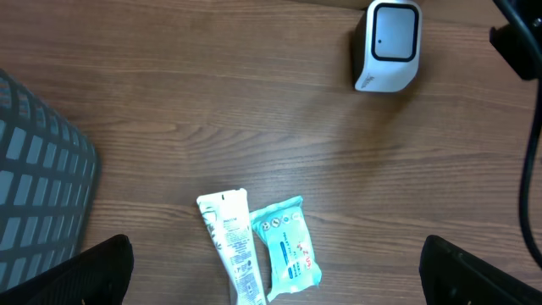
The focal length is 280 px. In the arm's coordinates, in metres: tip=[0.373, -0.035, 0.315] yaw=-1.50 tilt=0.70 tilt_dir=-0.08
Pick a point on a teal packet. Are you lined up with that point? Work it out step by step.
Teal packet: at (279, 225)
Going straight down, the gripper lands at: (244, 227)
Gap right in the image ≈ 0.049 m
Gap up in the image ≈ 0.003 m
Image right, in the arm's axes = (cos(yaw), sin(yaw)) = (cos(-1.50), sin(-1.50)) = (0.071, -0.997)
Image up, in the arm's axes = (-sin(yaw), cos(yaw)) = (0.997, 0.071)
Move = gap right × image right + gap up × image up = 0.049 × (0.071, -0.997) + 0.003 × (0.997, 0.071) = (0.006, -0.049) m
New position = tip + move = (0.373, -0.035) + (0.006, -0.049) = (0.379, -0.084) m
Distance to move = √(0.006² + (-0.049)²) = 0.049 m
Lined up (within 0.02 m)? 0.049 ≥ 0.02, so no
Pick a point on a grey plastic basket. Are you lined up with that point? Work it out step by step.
Grey plastic basket: at (49, 160)
Going straight down, the gripper lands at: (244, 227)
Gap right in the image ≈ -0.196 m
Gap up in the image ≈ 0.064 m
Image right, in the arm's axes = (cos(yaw), sin(yaw)) = (cos(-1.50), sin(-1.50)) = (0.071, -0.997)
Image up, in the arm's axes = (-sin(yaw), cos(yaw)) = (0.997, 0.071)
Move = gap right × image right + gap up × image up = -0.196 × (0.071, -0.997) + 0.064 × (0.997, 0.071) = (0.050, 0.200) m
New position = tip + move = (0.373, -0.035) + (0.050, 0.200) = (0.423, 0.165) m
Distance to move = √(0.050² + 0.200²) = 0.206 m
Lined up (within 0.02 m)? 0.206 ≥ 0.02, so no
